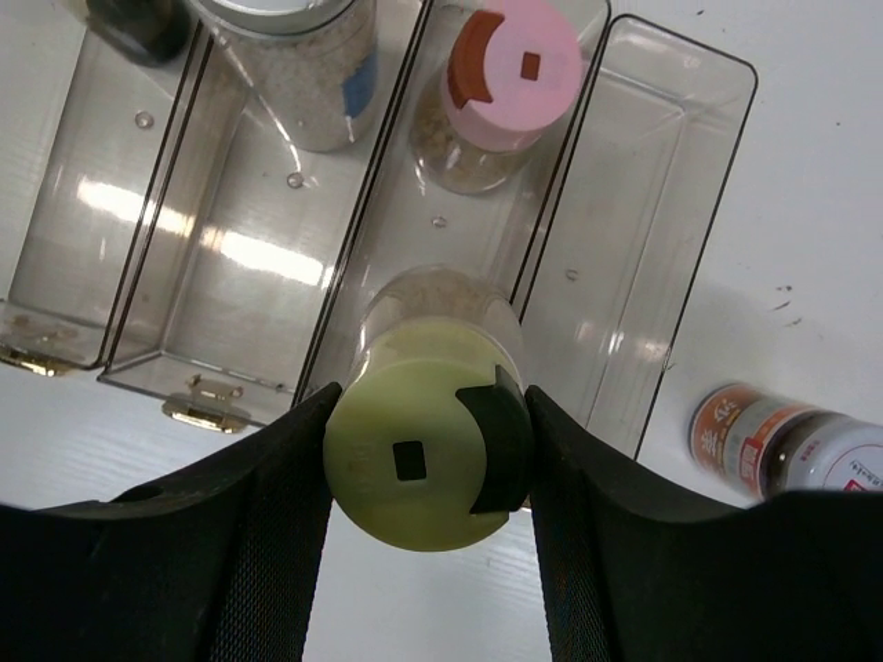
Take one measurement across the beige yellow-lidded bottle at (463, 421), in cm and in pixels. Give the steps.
Physical span ≈ 4.2 cm
Endpoints: (349, 382), (533, 445)
Span in pixels = √((533 - 349)² + (445 - 382)²) = 194 px
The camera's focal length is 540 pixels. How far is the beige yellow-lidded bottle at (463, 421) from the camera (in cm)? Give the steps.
Depth = focal length × physical span / span in pixels = 540 × 4.2 / 194 = 11.7 cm
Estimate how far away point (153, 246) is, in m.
0.28
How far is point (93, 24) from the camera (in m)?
0.23
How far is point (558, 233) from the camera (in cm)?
30.8
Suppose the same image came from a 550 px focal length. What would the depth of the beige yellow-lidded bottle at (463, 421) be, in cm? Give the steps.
Depth = focal length × physical span / span in pixels = 550 × 4.2 / 194 = 11.9 cm
